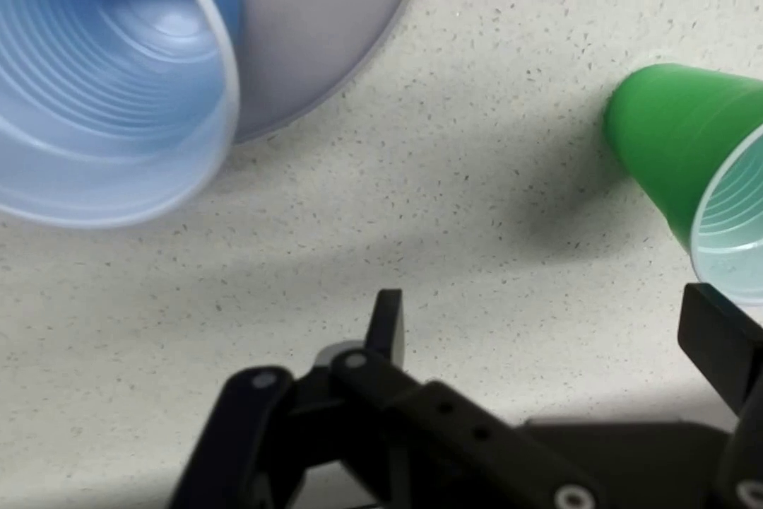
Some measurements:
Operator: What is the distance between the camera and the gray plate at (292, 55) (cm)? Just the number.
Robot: 23.7
